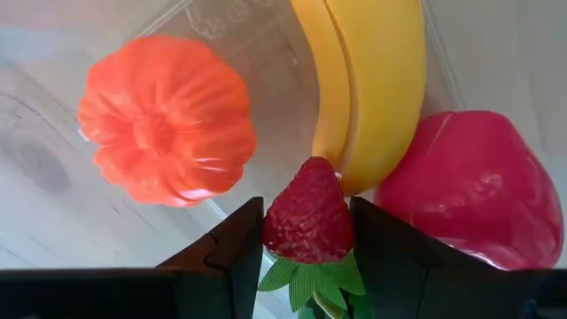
Query: Which direction, right or left as seen in the image, should the red fruit near (473, 191) be nudged to get it farther from the red strawberry near (308, 221)?
1: right
2: left
Result: 1: right
Query: Would the NumPy slice img[:, :img.shape[1] // 2] include the red fruit near (473, 191)?
1: yes
2: no
Result: 2: no
Query: Which way, leftward or rightward in the camera's view, must the yellow banana be slid to knock into the orange ribbed fruit near (164, 120)?
1: rightward
2: leftward
Result: 2: leftward
Query: If you extend the line from the red strawberry near (308, 221) through the orange ribbed fruit near (164, 120) beyond the orange ribbed fruit near (164, 120), does it keep heading right or left horizontally?
1: right
2: left
Result: 2: left
Query: Ranked by vertical place in the image, with rank 1 nearest the top edge, which of the red strawberry near (308, 221) or the yellow banana has the lower-numbered rank?
1: the red strawberry
2: the yellow banana
Result: 2: the yellow banana
Query: Which side edge of the image, right or left, would the yellow banana reach first if pushed sideways along the shortest route out?
1: right
2: left
Result: 1: right
